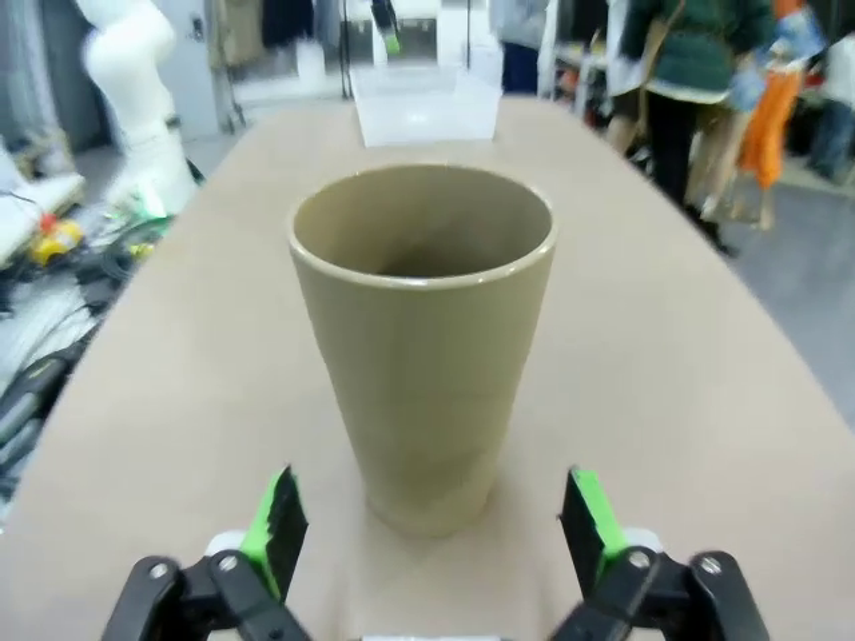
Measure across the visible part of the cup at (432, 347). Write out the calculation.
Physical size ~ 7.3 cm
Edges: (309, 316), (523, 370)
Apparent size = sqrt((523 - 309)**2 + (370 - 316)**2) = 221 px
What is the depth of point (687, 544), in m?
0.215
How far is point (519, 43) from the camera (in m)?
2.135
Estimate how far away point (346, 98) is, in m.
3.546
